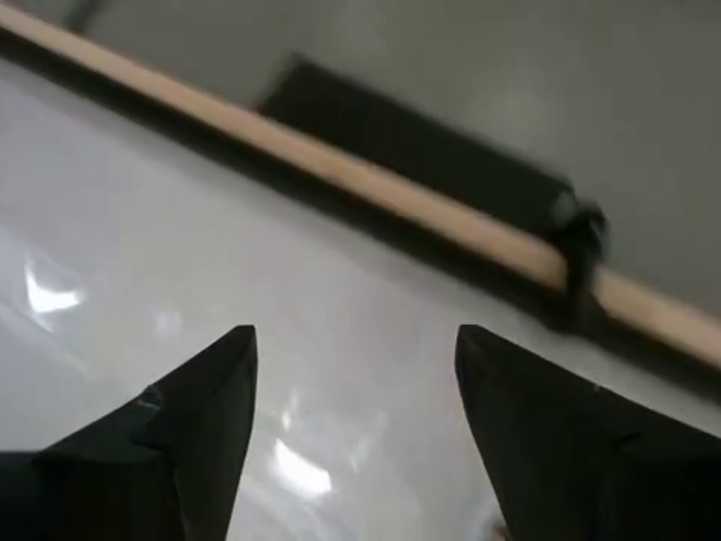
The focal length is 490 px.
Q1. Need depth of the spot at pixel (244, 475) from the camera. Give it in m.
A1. 0.301 meters

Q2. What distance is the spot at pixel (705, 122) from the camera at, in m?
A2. 0.877 meters

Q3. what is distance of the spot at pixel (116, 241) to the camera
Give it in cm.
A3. 33.7 centimeters

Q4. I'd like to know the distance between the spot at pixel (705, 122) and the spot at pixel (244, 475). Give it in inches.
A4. 37.6 inches

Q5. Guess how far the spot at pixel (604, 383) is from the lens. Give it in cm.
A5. 29.1 centimeters

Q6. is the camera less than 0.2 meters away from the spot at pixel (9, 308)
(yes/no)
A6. no

